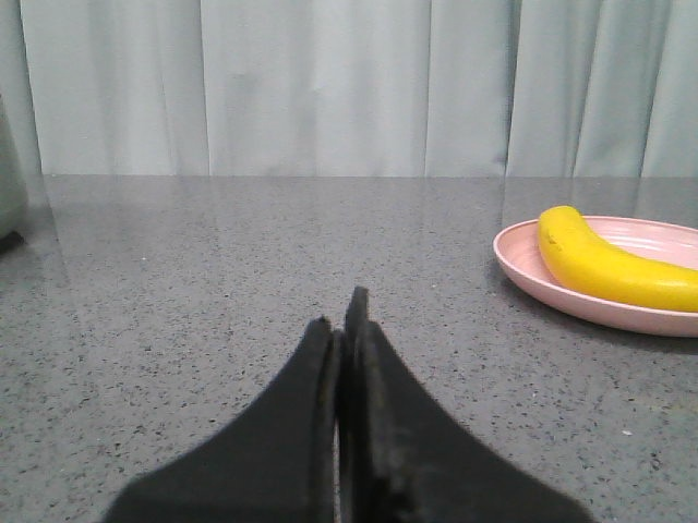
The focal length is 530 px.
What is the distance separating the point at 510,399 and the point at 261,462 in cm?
23.9

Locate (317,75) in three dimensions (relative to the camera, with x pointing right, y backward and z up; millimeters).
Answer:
(-44, -742, 224)

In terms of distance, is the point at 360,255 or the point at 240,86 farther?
the point at 240,86

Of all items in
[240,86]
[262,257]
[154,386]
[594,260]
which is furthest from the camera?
[240,86]

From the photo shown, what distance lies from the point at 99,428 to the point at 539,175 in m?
0.674

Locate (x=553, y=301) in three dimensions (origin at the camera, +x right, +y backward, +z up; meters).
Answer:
(0.131, -0.345, -0.041)

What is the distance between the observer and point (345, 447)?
0.345 feet

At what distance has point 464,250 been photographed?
489mm

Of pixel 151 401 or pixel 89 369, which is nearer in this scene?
pixel 151 401

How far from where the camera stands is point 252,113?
76.2 cm

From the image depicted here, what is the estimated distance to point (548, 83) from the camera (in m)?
0.727

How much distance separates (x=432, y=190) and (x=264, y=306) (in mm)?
386

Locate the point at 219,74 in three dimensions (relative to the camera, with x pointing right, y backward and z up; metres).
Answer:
(-0.180, -0.744, 0.226)

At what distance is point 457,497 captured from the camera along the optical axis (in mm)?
58

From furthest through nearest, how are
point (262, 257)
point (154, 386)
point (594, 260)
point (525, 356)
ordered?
point (262, 257) > point (594, 260) > point (525, 356) > point (154, 386)

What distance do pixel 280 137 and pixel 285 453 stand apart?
73.2 cm

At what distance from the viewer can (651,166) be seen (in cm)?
76.9

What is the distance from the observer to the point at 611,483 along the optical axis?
0.222 meters

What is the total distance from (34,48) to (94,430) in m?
0.682

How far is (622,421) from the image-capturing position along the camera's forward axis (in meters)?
0.259

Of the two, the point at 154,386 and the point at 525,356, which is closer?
the point at 154,386

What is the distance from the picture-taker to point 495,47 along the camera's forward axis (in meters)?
0.719
